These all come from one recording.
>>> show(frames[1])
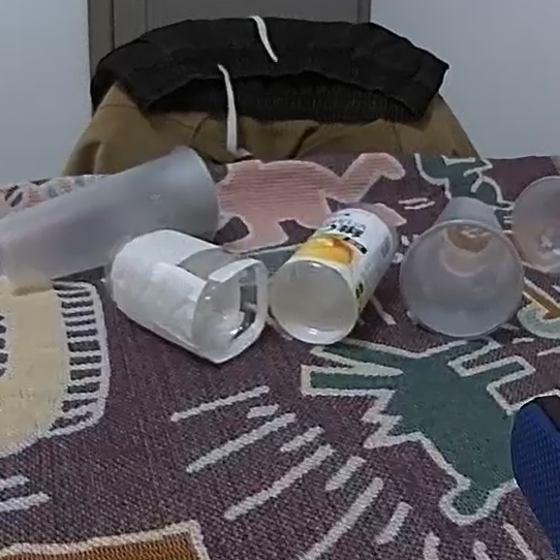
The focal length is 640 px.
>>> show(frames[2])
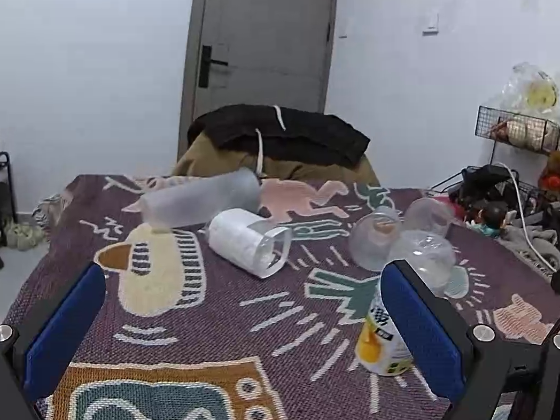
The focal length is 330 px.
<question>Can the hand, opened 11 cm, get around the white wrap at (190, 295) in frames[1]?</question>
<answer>yes</answer>
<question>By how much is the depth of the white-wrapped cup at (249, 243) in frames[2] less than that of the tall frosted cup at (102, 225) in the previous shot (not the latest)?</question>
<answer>12.2 cm</answer>
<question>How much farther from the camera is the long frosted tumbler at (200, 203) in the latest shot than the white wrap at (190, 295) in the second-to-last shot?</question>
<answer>12.6 cm</answer>
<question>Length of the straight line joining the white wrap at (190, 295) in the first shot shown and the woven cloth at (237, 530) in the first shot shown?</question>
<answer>15.2 cm</answer>
